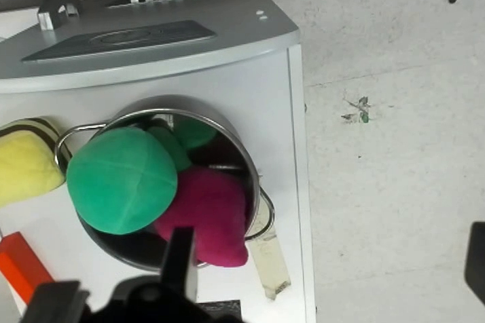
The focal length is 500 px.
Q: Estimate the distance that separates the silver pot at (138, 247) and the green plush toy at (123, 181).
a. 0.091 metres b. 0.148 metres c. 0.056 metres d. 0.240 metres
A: a.
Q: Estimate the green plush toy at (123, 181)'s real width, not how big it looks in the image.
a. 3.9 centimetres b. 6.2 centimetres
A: b.
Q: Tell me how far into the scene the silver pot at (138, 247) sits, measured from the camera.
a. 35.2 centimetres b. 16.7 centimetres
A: a.
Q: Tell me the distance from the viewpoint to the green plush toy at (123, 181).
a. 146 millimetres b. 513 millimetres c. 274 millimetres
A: c.
